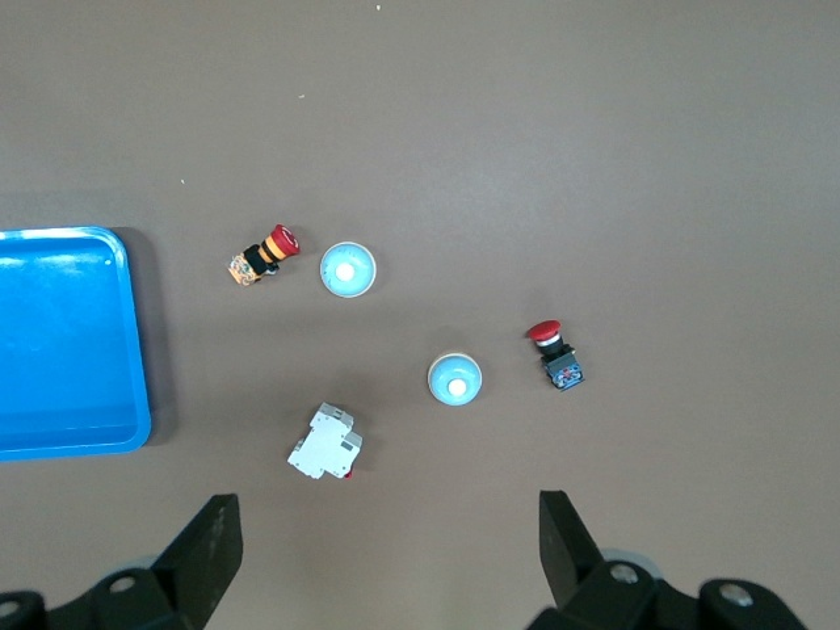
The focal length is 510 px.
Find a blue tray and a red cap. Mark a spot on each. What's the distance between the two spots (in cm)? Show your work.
Blue tray: at (74, 399), depth ≈ 61.0 cm
Red cap: at (284, 239), depth ≈ 55.8 cm
Difference across the image ≈ 32.8 cm
Depth difference = 61.0 − 55.8 = 5.2 cm
Straight-line distance = √(difference across the image² + depth difference²) = √(32.8² + 5.2²) = 33.2 cm
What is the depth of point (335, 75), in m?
0.565
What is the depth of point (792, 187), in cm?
59.2
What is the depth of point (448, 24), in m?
0.560
